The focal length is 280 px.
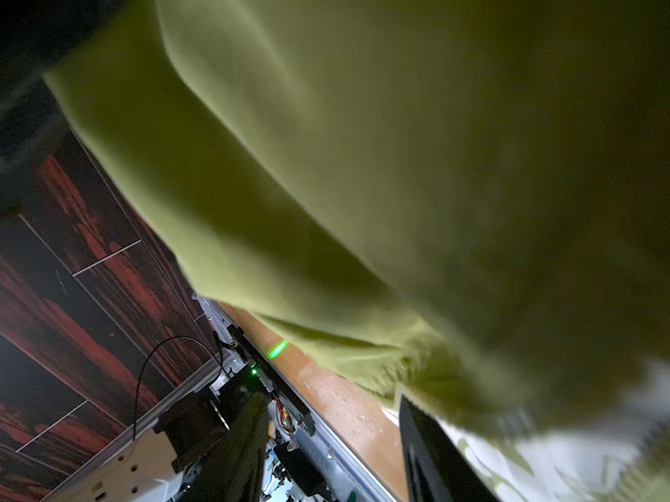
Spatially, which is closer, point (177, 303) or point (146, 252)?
point (146, 252)

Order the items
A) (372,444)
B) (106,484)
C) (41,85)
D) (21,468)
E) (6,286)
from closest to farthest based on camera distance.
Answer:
(41,85) < (372,444) < (106,484) < (6,286) < (21,468)

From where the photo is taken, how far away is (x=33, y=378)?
475mm

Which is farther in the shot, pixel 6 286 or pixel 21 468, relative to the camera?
pixel 21 468

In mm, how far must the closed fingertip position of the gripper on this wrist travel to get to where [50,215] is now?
555

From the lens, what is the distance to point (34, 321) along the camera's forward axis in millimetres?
451

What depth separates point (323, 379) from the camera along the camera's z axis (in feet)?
0.822

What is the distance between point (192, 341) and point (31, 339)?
0.285 m

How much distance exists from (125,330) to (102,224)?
0.697 ft

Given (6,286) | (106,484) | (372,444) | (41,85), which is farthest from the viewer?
(6,286)

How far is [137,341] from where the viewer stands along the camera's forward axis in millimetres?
585

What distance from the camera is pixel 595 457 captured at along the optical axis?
0.075m

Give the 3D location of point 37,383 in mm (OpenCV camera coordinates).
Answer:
(-521, 216, 481)

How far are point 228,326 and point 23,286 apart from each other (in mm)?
317

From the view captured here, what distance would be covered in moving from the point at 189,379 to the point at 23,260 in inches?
16.93

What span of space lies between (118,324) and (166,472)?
34.6 centimetres

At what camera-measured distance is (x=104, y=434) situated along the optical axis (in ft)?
1.969

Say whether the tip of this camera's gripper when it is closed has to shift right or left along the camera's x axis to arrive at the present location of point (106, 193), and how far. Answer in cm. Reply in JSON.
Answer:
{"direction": "left", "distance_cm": 38.2}

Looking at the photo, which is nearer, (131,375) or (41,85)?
(41,85)

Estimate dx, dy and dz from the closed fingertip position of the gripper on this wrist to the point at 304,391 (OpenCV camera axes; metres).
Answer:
(-0.034, 0.105, 0.237)

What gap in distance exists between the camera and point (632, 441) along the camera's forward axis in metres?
0.068

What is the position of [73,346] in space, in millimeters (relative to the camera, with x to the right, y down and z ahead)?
(-478, 163, 503)

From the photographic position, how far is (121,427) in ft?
2.042

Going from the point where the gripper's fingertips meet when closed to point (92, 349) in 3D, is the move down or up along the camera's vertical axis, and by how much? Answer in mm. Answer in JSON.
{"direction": "down", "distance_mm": 127}

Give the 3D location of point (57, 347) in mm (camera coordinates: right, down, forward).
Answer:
(-491, 160, 486)

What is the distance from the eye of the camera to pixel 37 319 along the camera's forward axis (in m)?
0.453

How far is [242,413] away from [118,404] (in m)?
0.732
